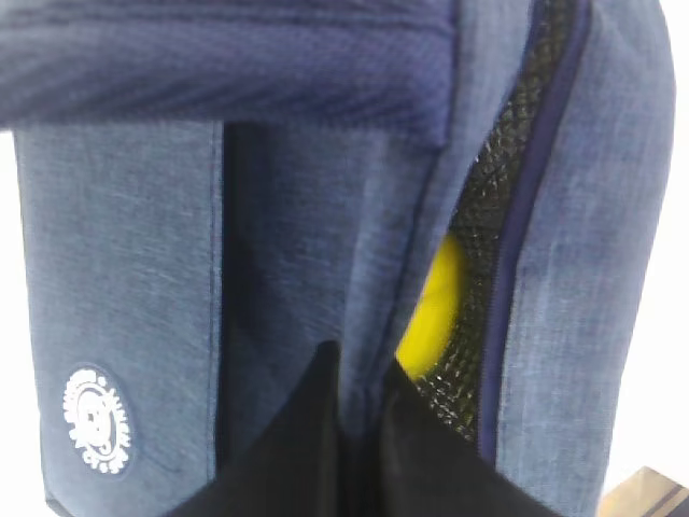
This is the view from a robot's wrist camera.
<question>From where this photo was taken, how far away is the surface at (139,324)? Report lengths in cm.</question>
<answer>about 14.7 cm</answer>
<question>From the viewpoint of this shot, is the surface at (658,432) under 130 cm away?</question>
<answer>yep</answer>
<question>the surface at (374,430) further from lens than the surface at (303,201)</question>
<answer>nope</answer>
<question>Tell me whether the surface at (405,427) is closer to the camera than the surface at (197,355).</question>
<answer>yep</answer>
<question>From where this photo was taken, how far away is the surface at (136,256)? Report lengths in cm.</question>
<answer>about 14.0 cm</answer>
